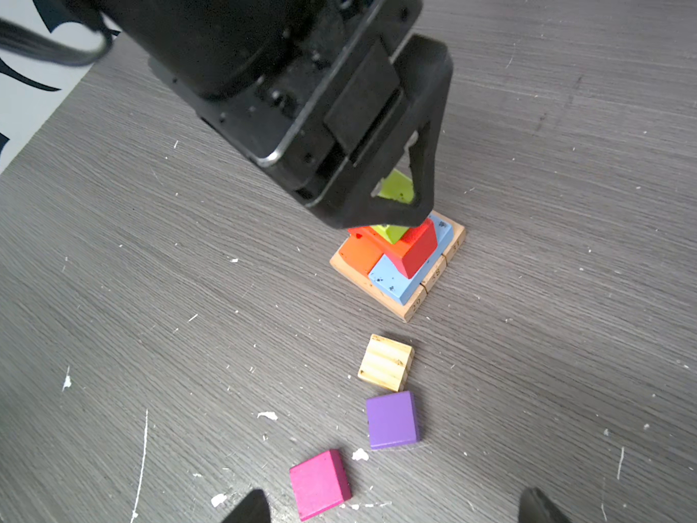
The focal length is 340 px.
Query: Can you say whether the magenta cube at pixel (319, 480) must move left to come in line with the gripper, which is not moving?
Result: Nope.
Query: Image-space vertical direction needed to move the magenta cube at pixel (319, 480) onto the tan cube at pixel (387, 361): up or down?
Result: up
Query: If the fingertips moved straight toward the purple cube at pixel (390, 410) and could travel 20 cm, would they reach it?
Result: Yep.
